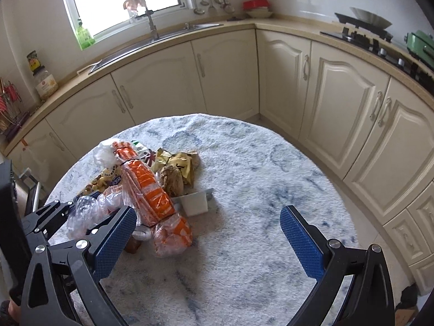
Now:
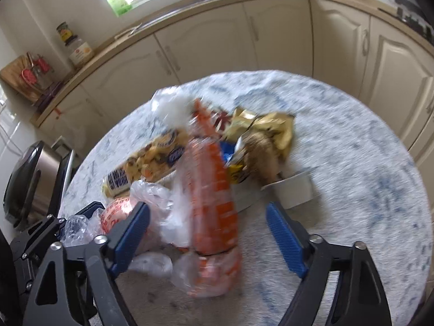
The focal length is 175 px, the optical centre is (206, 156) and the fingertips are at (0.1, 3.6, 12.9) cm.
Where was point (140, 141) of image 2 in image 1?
[96, 175]
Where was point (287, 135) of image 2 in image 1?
[187, 169]
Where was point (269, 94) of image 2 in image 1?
[189, 135]
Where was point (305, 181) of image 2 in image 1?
[204, 198]
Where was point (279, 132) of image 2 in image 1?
[183, 166]
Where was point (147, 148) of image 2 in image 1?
[98, 178]
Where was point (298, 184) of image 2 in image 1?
[197, 200]
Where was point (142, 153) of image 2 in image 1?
[95, 182]
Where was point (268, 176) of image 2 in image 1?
[178, 193]
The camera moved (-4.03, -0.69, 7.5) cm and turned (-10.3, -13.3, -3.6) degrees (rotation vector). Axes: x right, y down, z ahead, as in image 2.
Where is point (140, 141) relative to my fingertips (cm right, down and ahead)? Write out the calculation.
In image 1: (96, 175)
Lens distortion: too large to triangulate
Depth ≈ 24.6 cm
Right of the camera ≈ -9.8 cm
Down from the camera ≈ -2.3 cm
From the fingertips = (right, down, depth) − fingertips = (-9.8, -2.3, 24.6) − (0.1, 3.6, 12.9) = (-9.9, -5.9, 11.7) cm
If I closed now, would that point be between the fingertips? no
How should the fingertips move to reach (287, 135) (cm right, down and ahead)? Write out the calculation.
In image 1: (187, 169)
Lens distortion: too large to triangulate
Depth ≈ 13.7 cm
Right of the camera ≈ 6.9 cm
Down from the camera ≈ -1.8 cm
From the fingertips = (right, down, depth) − fingertips = (6.9, -1.8, 13.7) − (0.1, 3.6, 12.9) = (6.8, -5.4, 0.8) cm
If I closed now, would that point be between the fingertips? no
